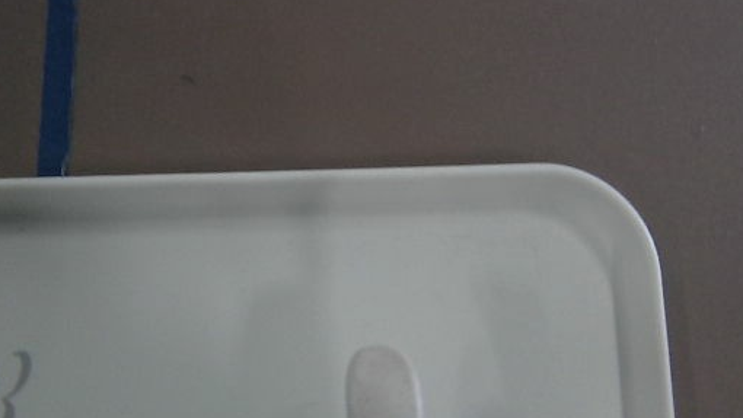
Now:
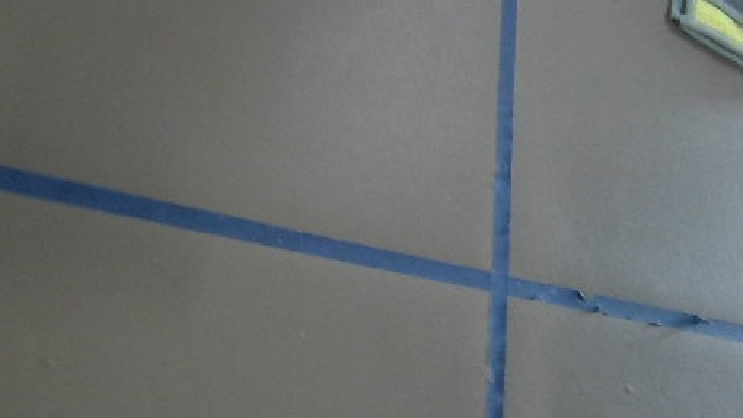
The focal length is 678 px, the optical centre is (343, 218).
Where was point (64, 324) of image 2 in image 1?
[707, 88]
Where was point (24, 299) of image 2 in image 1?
[655, 67]
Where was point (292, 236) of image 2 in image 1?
out of view
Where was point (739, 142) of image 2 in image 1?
out of view
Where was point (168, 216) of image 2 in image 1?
out of view
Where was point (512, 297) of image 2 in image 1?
out of view
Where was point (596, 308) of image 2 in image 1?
out of view
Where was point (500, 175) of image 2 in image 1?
out of view
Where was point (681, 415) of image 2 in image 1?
out of view
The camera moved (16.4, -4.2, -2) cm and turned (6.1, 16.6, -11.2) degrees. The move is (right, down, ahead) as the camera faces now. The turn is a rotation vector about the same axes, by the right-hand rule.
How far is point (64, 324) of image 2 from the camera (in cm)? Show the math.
Match in image 1: (707, 88)
Lens distortion: small
Corrected for the turn = (707, 88) rotated by (-6.1, -16.6, 11.2) degrees = (490, 218)
Disparity in x = 490 − 64 = 426 px
Pixels from centre = 490 − 343 = 147 px
Depth = (focal length × move right − pixels from centre × move ahead) ÷ disparity = (678 × 16.4 − 147 × (-2)) ÷ 426 = (11119.2 − (-294)) ÷ 426 = 11413.2 ÷ 426 = 26.8 cm
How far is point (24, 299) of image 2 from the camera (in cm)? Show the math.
Match in image 1: (655, 67)
Lens distortion: small
Corrected for the turn = (655, 67) rotated by (-6.1, -16.6, 11.2) degrees = (452, 190)
Disparity in x = 452 − 24 = 428 px
Pixels from centre = 452 − 343 = 109 px
Depth = (focal length × move right − pixels from centre × move ahead) ÷ disparity = (678 × 16.4 − 109 × (-2)) ÷ 428 = (11119.2 − (-218)) ÷ 428 = 11337.2 ÷ 428 = 26.5 cm
